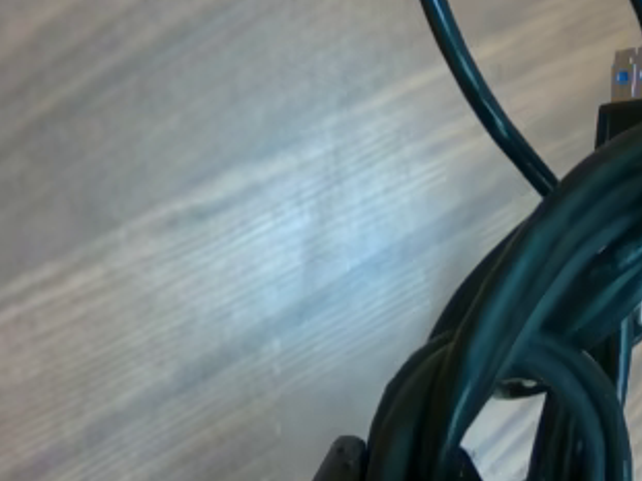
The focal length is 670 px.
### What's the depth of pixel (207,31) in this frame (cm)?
34.7

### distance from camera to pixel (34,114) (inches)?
13.3

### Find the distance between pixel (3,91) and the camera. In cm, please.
33.9

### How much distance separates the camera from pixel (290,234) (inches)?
12.9

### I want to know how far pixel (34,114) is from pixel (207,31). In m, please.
0.091

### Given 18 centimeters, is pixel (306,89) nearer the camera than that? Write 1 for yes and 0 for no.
0

